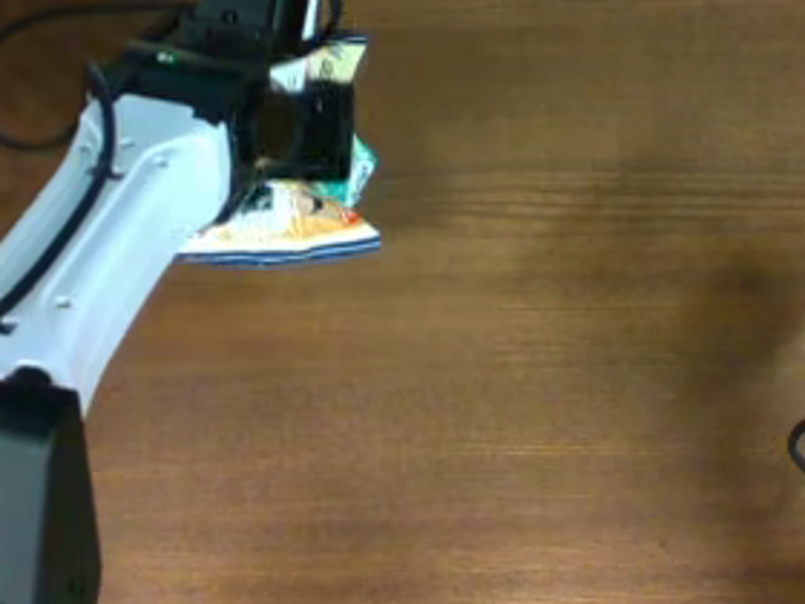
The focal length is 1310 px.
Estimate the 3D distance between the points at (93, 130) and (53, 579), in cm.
20.0
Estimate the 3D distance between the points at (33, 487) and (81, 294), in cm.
8.2
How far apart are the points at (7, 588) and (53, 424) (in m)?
0.060
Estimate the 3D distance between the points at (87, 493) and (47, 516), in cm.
3.5
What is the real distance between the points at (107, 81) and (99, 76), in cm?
0.6
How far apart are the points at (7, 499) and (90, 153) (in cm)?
17.0
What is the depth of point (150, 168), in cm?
55.9
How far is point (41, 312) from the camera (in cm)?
48.2
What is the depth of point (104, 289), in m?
0.510
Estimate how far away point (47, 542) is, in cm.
44.3
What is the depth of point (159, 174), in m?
0.558
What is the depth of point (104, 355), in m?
0.522
